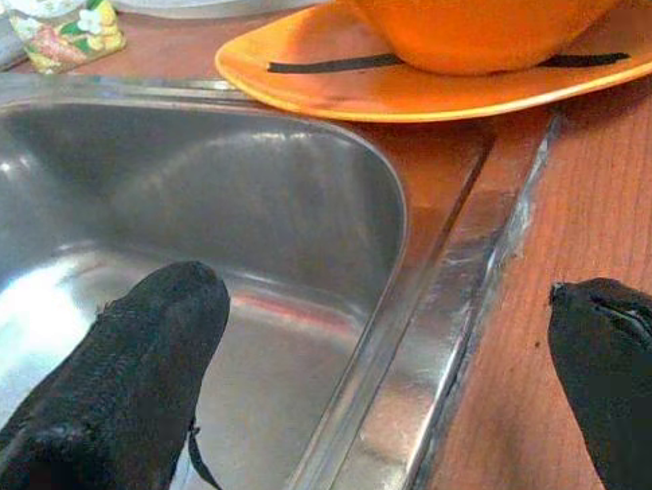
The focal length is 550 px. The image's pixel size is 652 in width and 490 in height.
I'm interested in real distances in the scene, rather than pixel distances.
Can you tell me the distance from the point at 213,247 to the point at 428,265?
0.241 meters

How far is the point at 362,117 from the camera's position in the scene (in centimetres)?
22.0

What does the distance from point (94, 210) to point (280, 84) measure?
227 mm

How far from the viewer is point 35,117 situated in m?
0.375

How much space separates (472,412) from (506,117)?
137 millimetres

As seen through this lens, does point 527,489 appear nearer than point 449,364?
Yes

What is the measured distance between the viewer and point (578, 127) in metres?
0.231

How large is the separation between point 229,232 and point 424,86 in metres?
0.175

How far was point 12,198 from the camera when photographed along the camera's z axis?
15.81 inches

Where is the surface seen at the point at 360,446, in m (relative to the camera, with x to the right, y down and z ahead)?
(0.009, 0.052, 0.139)

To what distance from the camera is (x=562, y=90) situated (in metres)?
0.197

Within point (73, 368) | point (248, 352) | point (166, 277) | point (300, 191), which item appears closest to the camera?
point (73, 368)

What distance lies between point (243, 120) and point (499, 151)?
0.145m

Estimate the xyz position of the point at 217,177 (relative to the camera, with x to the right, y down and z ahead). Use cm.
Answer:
(-6.9, -4.2, 34.1)

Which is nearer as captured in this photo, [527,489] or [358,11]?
[527,489]

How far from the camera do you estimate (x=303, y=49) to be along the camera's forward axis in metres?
0.316

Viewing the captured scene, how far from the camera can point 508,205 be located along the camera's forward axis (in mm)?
195

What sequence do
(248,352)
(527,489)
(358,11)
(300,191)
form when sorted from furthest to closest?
(248,352) → (300,191) → (358,11) → (527,489)

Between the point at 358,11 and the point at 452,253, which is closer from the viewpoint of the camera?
the point at 452,253

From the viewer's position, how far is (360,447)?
13.9cm

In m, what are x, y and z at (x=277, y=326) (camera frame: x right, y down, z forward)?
(-0.034, 0.058, 0.381)

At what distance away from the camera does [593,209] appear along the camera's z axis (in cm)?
19.5

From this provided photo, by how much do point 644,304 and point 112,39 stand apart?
0.444 m
